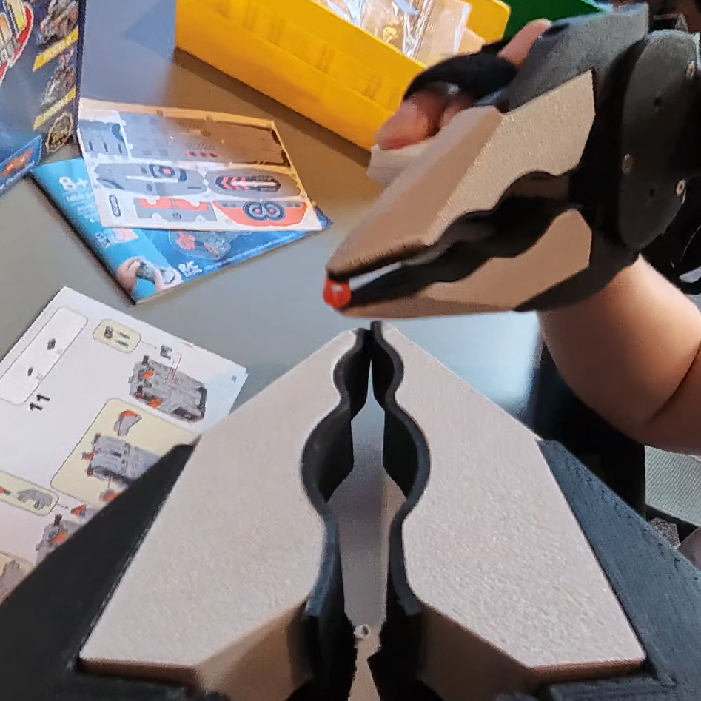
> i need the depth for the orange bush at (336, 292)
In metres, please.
0.162
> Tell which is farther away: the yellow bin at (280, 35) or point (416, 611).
yellow bin at (280, 35)
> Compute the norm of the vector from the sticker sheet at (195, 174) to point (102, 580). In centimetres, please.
45.0
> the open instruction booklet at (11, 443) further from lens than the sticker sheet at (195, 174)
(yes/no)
no
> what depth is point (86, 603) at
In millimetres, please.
71
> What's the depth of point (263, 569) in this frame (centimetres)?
7.4
